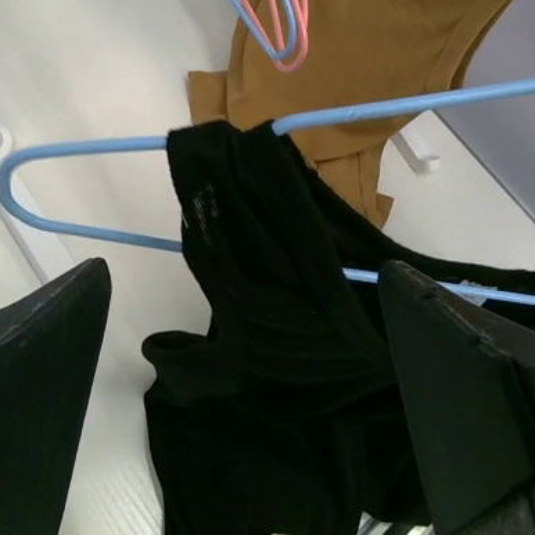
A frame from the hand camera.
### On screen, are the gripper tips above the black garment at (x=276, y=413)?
Yes.

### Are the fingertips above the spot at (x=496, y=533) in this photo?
Yes.

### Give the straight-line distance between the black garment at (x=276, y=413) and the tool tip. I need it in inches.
13.0 in.

